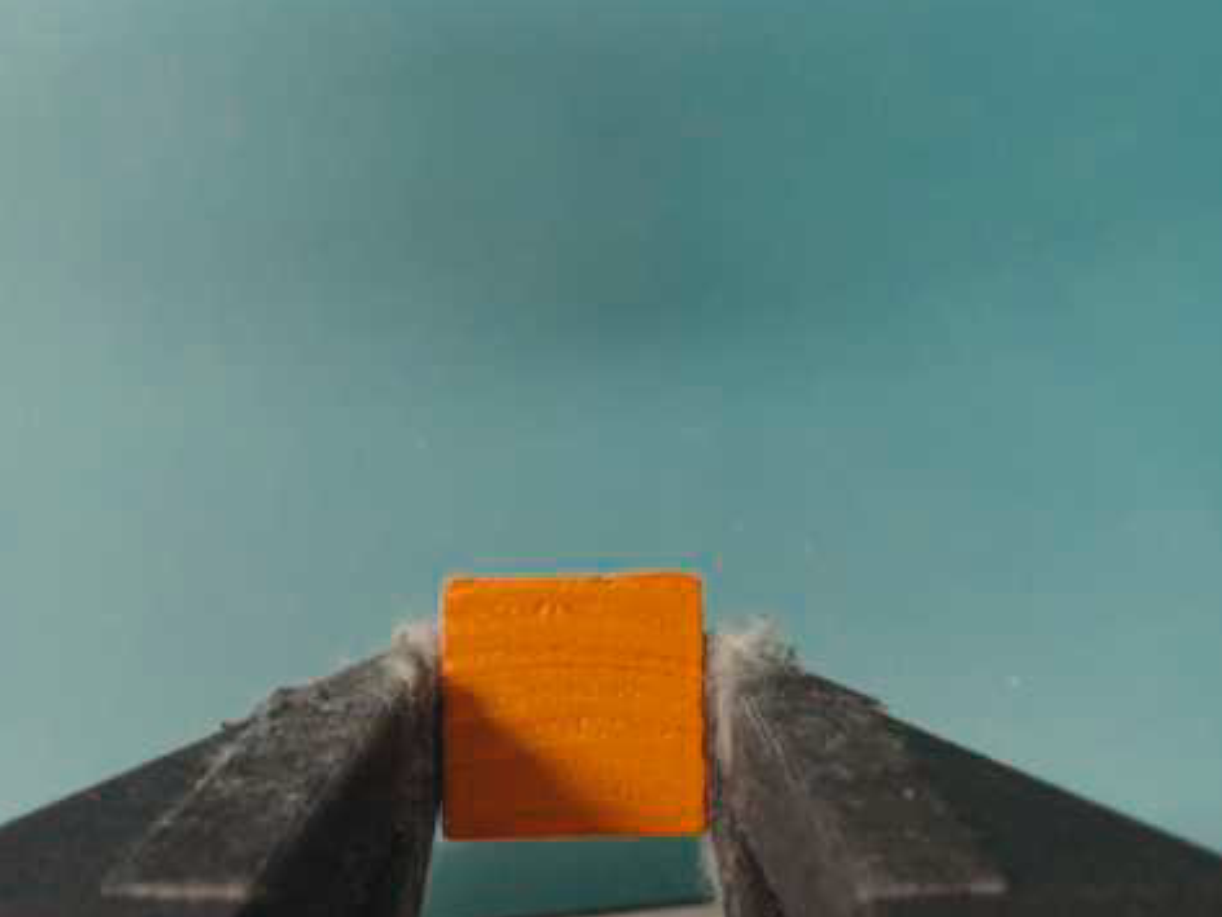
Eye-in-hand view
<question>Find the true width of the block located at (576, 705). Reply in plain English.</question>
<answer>The real-world width of the block located at (576, 705) is close to 0.9 in.</answer>
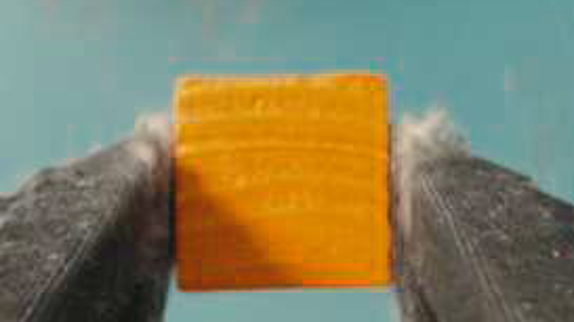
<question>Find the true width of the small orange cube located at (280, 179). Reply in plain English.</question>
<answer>The real-world width of the small orange cube located at (280, 179) is close to 0.9 in.</answer>
